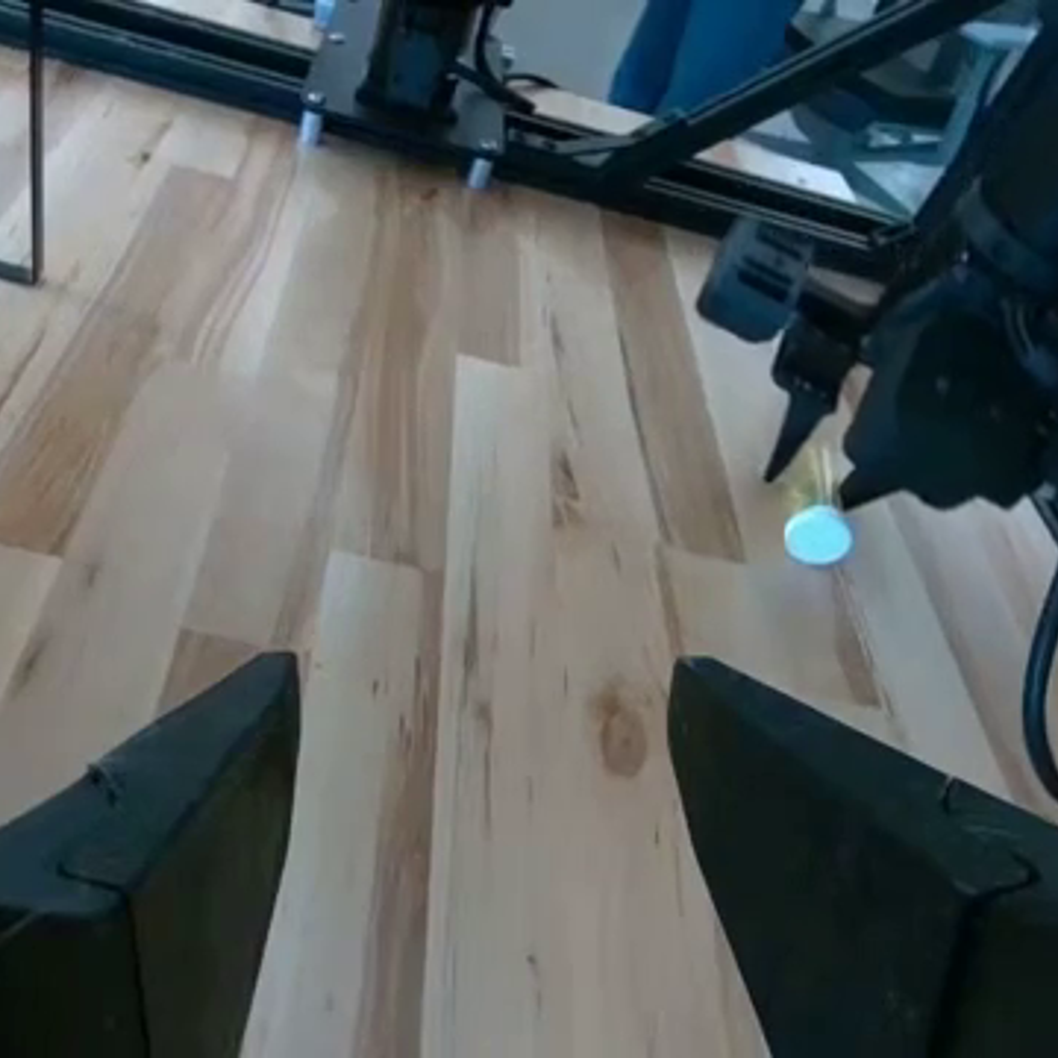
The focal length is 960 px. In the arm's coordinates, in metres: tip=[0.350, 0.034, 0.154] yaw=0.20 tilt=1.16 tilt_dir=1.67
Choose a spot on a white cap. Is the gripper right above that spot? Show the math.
White cap: at (815, 533)
Spot straight below the gripper: below the image
Gap right in the image ≈ 0.211 m
Gap up in the image ≈ 0.243 m
Image right, in the arm's axes = (cos(yaw), sin(yaw)) = (cos(0.20), sin(0.20)) = (0.980, 0.199)
Image up, in the arm's axes = (-sin(yaw), cos(yaw)) = (-0.199, 0.980)
Move = gap right × image right + gap up × image up = 0.211 × (0.980, 0.199) + 0.243 × (-0.199, 0.980) = (0.158, 0.280) m
Target = tip + move = (0.350, 0.034) + (0.158, 0.280) = (0.508, 0.314) m
Length of the move = √(0.158² + 0.280²) = 0.322 m
Lined up (within 0.02 m)? 0.322 ≥ 0.02, so no
